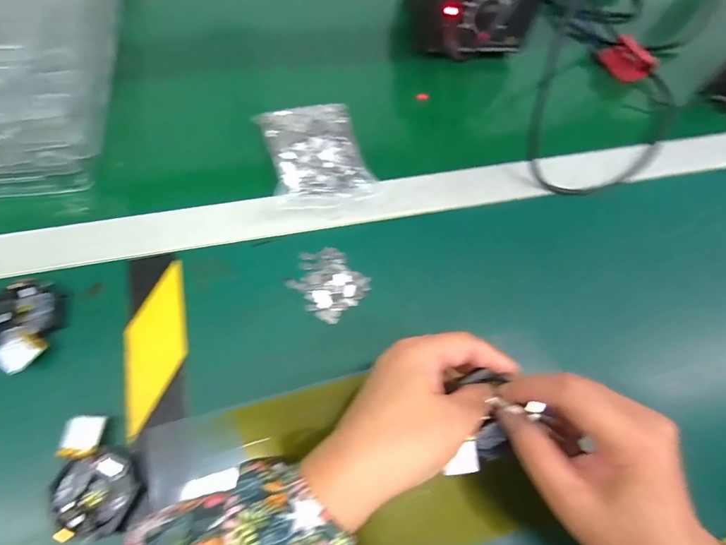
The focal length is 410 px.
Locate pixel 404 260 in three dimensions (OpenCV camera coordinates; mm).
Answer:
(68, -20, 719)

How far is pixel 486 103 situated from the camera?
21.92 inches

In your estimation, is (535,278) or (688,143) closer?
(688,143)

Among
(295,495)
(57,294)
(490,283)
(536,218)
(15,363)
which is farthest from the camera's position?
(490,283)

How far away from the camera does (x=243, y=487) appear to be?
19.0 cm

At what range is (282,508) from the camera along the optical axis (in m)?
0.185

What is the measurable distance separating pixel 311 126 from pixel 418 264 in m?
0.394

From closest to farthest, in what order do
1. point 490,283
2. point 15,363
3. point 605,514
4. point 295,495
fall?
point 295,495 → point 605,514 → point 15,363 → point 490,283

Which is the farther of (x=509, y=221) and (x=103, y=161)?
(x=509, y=221)

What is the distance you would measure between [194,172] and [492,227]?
0.491 m

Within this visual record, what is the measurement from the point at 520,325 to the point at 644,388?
193 mm

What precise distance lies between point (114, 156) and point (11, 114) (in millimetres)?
282

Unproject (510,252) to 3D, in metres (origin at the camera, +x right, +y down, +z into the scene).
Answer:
(0.237, -0.033, 0.699)

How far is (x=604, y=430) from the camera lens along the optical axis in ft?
0.709

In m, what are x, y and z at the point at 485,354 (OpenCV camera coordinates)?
(0.072, 0.050, 0.256)

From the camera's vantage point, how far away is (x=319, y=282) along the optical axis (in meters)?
0.327

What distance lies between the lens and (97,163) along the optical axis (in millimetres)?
529

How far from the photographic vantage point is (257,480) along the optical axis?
0.194m

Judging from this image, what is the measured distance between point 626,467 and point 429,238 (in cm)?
50.0

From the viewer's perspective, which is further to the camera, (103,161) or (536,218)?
(536,218)

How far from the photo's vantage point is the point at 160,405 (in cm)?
27.4

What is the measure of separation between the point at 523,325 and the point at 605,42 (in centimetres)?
42.5

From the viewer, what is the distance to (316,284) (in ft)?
1.066
